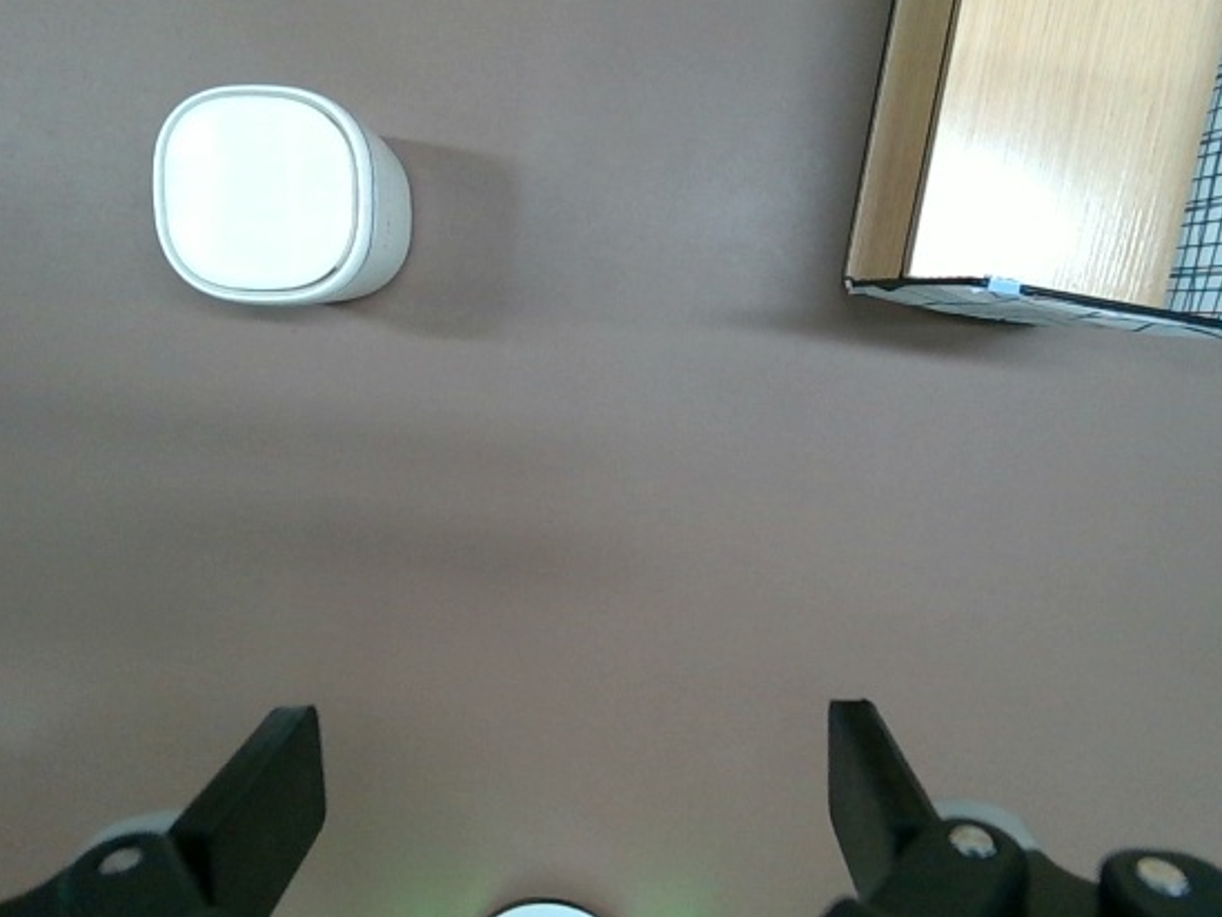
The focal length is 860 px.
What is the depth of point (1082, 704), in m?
0.71
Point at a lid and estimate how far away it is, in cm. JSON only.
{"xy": [259, 203], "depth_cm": 51.8}
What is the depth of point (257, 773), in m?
0.12
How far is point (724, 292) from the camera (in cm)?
66.1
